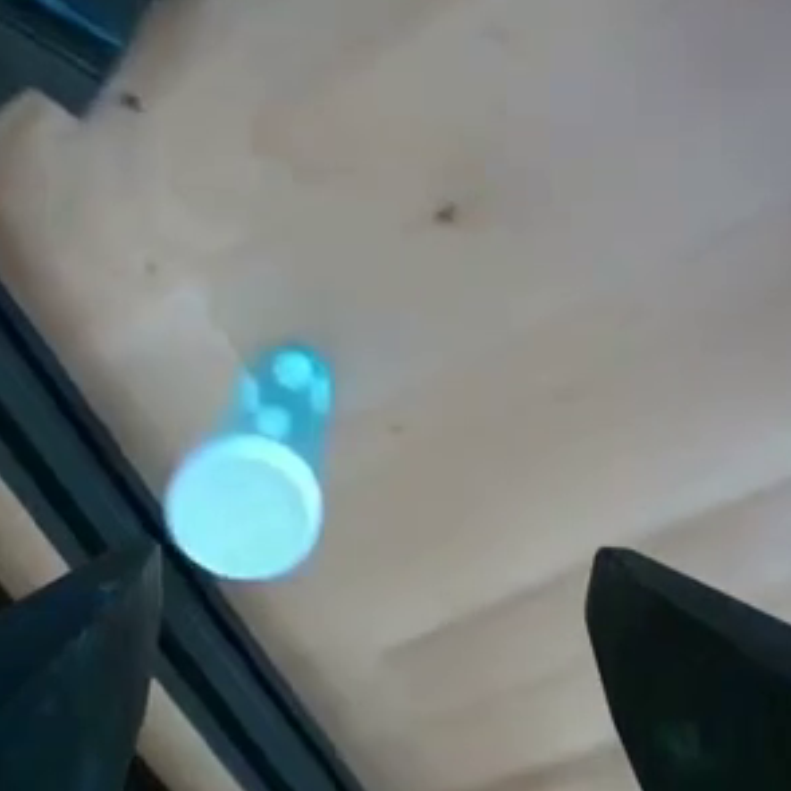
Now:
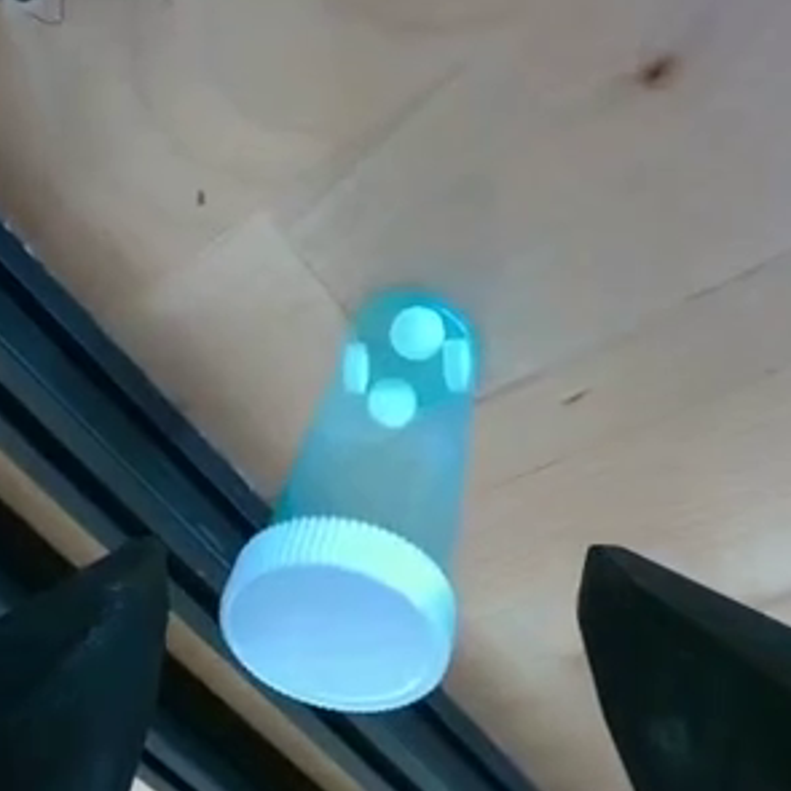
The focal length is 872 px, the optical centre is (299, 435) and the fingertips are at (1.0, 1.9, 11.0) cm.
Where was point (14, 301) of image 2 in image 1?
[4, 333]
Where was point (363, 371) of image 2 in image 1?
[254, 396]
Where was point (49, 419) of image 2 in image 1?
[21, 422]
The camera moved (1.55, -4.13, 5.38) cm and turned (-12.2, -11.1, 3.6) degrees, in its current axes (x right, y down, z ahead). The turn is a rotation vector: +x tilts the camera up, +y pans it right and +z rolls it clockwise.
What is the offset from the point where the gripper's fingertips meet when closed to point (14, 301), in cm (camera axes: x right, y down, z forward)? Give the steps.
Same point in image 1: (4, 333)
Lens distortion: small
Corrected for the turn = (4, 333) rotated by (12.2, 11.1, -3.6) degrees = (163, 160)
Parallax in x = 163 - 14 = 149 px
Pixels from centre = 163 - 299 = -136 px
Depth = (focal length * move right - pixels from centre * move ahead) / parallax = (872 * 1.55 - (-136) * 5.38) / 149 = (1351.6 - (-731.68)) / 149 = 2083.28 / 149 = 14.0 cm
Right of the camera = (x - centre x) * depth / focal length = (14 - 299) * 14.0 / 872 = -4.6 cm
Down from the camera = (y - centre y) * depth / focal length = (301 - 435) * 14.0 / 872 = -2.2 cm
From the fingertips = (right, down, depth) - fingertips = (-4.6, -2.2, 14.0) - (1.0, 1.9, 11.0) = (-5.6, -4.1, 3.0) cm
Between the fingers? no
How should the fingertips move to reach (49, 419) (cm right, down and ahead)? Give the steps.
Same point in image 1: (21, 422)
Lens distortion: small
Corrected for the turn = (21, 422) rotated by (12.2, 11.1, -3.6) degrees = (188, 249)
Parallax in y = 249 - 419 = -170 px
Pixels from centre = 249 - 435 = -186 px
Depth = (focal length * move down - pixels from centre * move ahead) / parallax = (872 * (-4.13) - (-186) * 5.38) / (-170) = (-3601.36 - (-1000.68)) / (-170) = -2600.68 / (-170) = 15.3 cm
Right of the camera = (x - centre x) * depth / focal length = (49 - 299) * 15.3 / 872 = -4.4 cm
Down from the camera = (y - centre y) * depth / focal length = (419 - 435) * 15.3 / 872 = -0.3 cm
From the fingertips = (right, down, depth) - fingertips = (-4.4, -0.3, 15.3) - (1.0, 1.9, 11.0) = (-5.4, -2.2, 4.3) cm
Between the fingers? no
